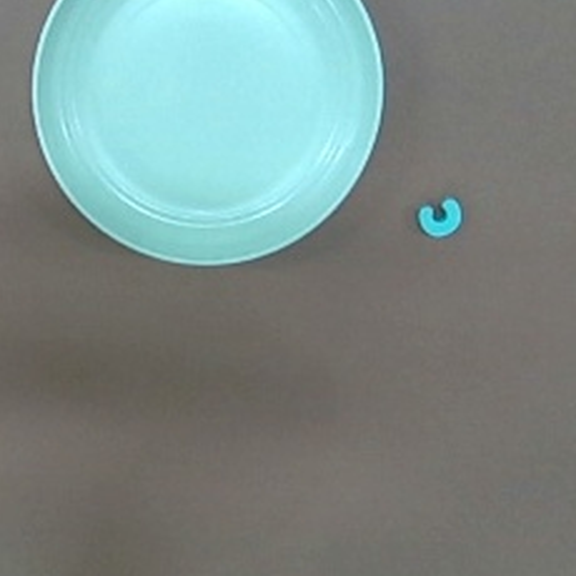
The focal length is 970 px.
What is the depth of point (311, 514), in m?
0.649
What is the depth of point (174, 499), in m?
0.650
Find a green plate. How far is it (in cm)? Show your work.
Pixel: (209, 81)
Edges: (33, 88), (381, 88)
Size in pixels = 381 − 33 = 348 px
Physical size ≈ 19.5 cm
Depth = focal length × physical size / size in pixels = 970 × 19.5 / 348 = 54.4 cm
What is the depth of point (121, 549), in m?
0.663
